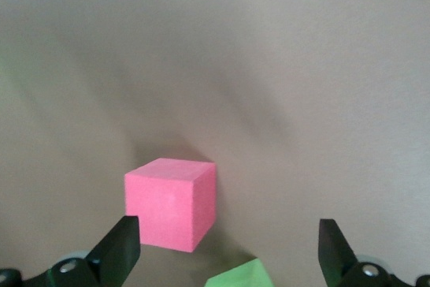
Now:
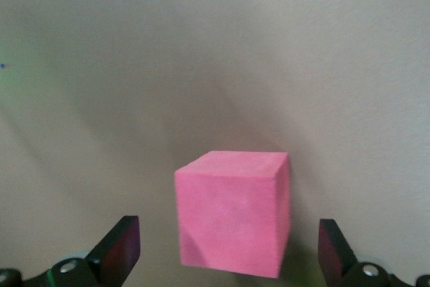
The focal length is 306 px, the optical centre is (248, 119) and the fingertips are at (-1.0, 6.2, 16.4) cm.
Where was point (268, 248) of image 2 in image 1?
[186, 231]
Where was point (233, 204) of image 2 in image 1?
[164, 199]
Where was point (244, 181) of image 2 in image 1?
[173, 183]
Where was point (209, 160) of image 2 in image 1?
[155, 165]
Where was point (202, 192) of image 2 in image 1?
[143, 190]
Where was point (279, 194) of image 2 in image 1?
[199, 194]
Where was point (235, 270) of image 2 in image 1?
[164, 246]
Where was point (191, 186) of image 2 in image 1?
[136, 185]
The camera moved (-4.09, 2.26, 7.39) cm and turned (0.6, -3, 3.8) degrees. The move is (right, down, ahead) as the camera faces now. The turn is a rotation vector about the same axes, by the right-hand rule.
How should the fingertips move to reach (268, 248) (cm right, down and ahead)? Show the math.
Match in image 1: (186, 231)
Lens distortion: small
Corrected for the turn = (186, 231) rotated by (-0.6, 3, -3.8) degrees = (210, 237)
Disparity in x = 210 - 268 = -58 px
Pixels from centre = 210 - 248 = -38 px
Depth = (focal length * move right - pixels from centre * move ahead) / disparity = (306 * (-4.09) - (-38) * 7.39) / (-58) = (-1251.54 - (-280.82)) / (-58) = -970.72 / (-58) = 16.7 cm
Right of the camera = (x - centre x) * depth / focal length = (268 - 248) * 16.7 / 306 = 1.1 cm
Down from the camera = (y - centre y) * depth / focal length = (248 - 119) * 16.7 / 306 = 7.0 cm
Offset = (right, down, depth) - fingertips = (1.1, 7.0, 16.7) - (-1.0, 6.2, 16.4) = (2.1, 0.8, 0.3) cm
Between the fingers? maybe
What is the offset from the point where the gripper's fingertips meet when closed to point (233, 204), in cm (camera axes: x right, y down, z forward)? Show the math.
Match in image 1: (164, 199)
Lens distortion: small
Corrected for the turn = (164, 199) rotated by (-0.6, 3, -3.8) degrees = (186, 206)
Disparity in x = 186 - 233 = -47 px
Pixels from centre = 186 - 248 = -62 px
Depth = (focal length * move right - pixels from centre * move ahead) / disparity = (306 * (-4.09) - (-62) * 7.39) / (-47) = (-1251.54 - (-458.18)) / (-47) = -793.36 / (-47) = 16.9 cm
Right of the camera = (x - centre x) * depth / focal length = (233 - 248) * 16.9 / 306 = -0.8 cm
Down from the camera = (y - centre y) * depth / focal length = (204 - 119) * 16.9 / 306 = 4.7 cm
Offset = (right, down, depth) - fingertips = (-0.8, 4.7, 16.9) - (-1.0, 6.2, 16.4) = (0.2, -1.5, 0.5) cm
Between the fingers? maybe
